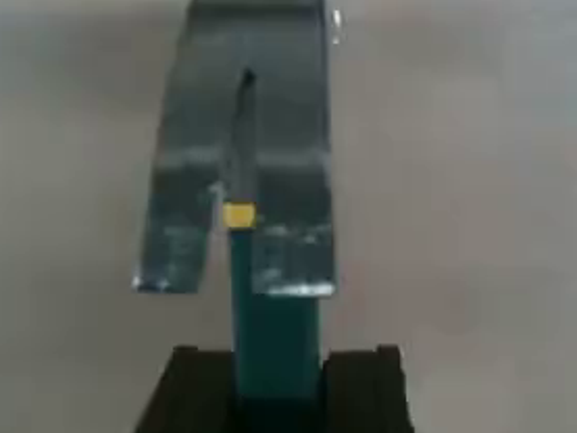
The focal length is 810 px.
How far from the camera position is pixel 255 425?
12.8 cm

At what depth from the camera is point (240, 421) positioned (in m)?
0.128

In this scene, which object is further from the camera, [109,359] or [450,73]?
[109,359]

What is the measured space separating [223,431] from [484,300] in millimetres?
148

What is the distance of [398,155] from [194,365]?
0.411ft

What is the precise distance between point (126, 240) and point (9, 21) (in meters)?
0.076

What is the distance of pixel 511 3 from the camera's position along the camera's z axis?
0.750 feet

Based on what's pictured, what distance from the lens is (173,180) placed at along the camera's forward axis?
106 mm

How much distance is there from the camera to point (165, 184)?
4.15 inches

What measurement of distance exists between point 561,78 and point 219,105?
0.501 feet

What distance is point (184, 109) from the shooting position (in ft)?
0.363

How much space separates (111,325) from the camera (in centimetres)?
26.4

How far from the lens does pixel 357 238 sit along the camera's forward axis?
249 millimetres

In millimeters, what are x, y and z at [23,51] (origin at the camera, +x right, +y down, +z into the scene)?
(-81, -51, 249)

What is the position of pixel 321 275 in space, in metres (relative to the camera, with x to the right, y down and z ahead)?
(0.004, 0.008, 0.106)

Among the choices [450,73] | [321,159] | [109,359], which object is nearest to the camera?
[321,159]

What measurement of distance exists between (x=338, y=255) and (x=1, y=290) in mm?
109

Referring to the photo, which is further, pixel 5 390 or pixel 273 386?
pixel 5 390

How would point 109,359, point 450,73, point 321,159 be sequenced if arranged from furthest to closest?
point 109,359 > point 450,73 > point 321,159

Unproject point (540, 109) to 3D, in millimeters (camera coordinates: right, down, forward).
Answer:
(75, -32, 234)

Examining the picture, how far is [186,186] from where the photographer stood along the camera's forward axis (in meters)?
0.105

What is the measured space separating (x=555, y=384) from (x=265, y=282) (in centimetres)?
17.5

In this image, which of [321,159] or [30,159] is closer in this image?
[321,159]
